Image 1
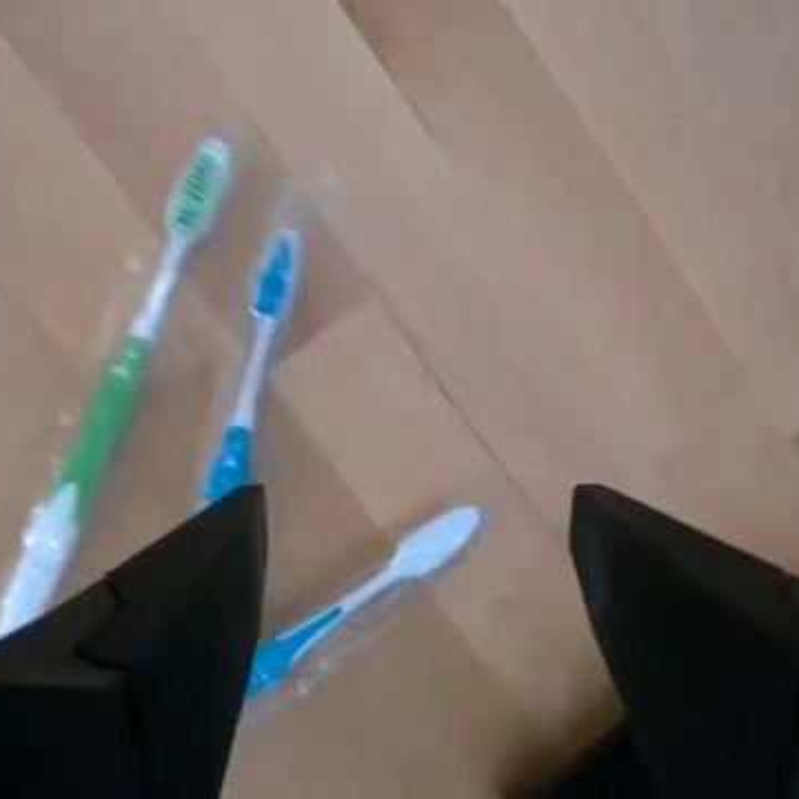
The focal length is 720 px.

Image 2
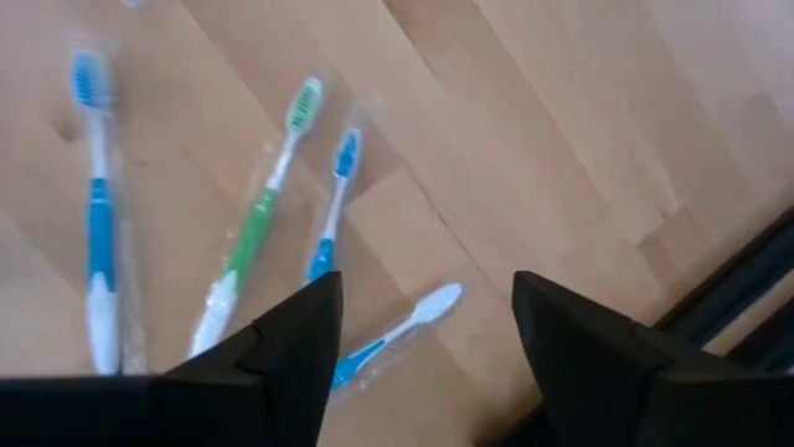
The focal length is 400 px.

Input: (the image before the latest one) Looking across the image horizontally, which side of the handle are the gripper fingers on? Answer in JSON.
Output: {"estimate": "right"}
